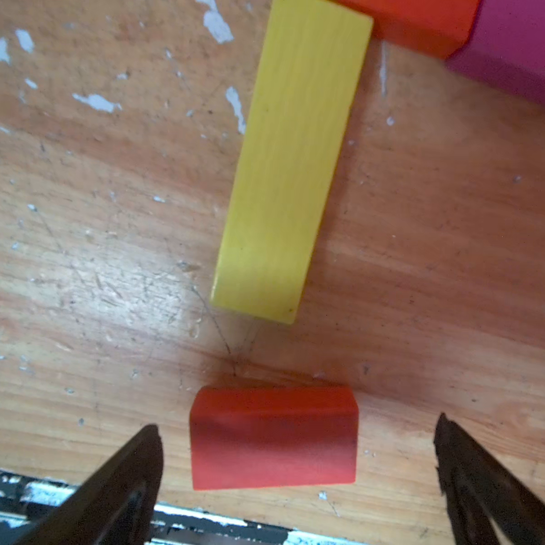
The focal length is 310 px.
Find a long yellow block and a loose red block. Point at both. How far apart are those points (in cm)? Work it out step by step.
Long yellow block: pixel (288, 165), depth: about 9.2 cm
Loose red block: pixel (274, 438), depth: about 11.0 cm
Difference across the image: about 8.6 cm
Depth difference = 11.0 - 9.2 = 1.8 cm
Straight-line distance = sqrt(difference across the image^2 + depth difference^2) = sqrt(8.6^2 + 1.8^2) = 8.8 cm
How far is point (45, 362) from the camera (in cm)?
11.4
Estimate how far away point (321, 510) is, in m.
0.14
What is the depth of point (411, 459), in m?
0.13
